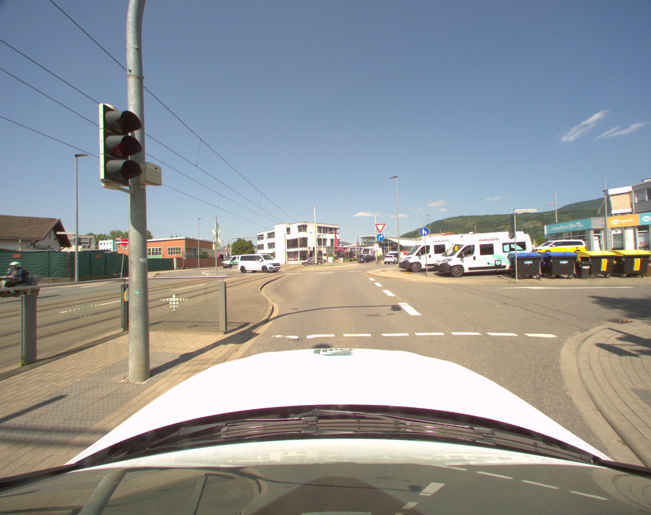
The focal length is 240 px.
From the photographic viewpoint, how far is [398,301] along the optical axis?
797cm

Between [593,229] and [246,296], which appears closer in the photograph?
[246,296]

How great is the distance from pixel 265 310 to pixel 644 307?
33.2ft

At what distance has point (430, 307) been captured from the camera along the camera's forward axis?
22.9 ft

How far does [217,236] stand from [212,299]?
16.1m

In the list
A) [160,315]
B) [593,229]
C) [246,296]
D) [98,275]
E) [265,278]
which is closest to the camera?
[160,315]

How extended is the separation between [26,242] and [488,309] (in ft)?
142

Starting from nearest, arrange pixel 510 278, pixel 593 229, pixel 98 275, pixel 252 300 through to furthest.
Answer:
pixel 252 300 < pixel 510 278 < pixel 98 275 < pixel 593 229

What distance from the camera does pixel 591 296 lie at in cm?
796

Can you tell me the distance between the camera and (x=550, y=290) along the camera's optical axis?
31.1ft

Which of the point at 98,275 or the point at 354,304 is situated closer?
the point at 354,304

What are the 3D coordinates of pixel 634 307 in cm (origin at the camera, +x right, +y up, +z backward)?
(807, -136, -646)

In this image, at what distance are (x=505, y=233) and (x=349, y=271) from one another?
42.2ft

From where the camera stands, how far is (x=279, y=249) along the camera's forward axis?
243ft

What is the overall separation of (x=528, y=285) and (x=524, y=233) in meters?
4.82

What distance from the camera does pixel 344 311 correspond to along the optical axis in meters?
6.86

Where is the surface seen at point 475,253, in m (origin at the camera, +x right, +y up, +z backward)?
(8.99, 0.17, -15.05)

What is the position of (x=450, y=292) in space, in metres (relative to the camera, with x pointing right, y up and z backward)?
(4.87, -1.43, -9.83)

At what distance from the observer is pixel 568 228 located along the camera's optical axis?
33173 millimetres

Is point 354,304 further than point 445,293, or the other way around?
point 445,293

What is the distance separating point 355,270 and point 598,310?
19687 mm

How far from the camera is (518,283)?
12056 mm

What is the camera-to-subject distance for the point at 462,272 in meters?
15.2
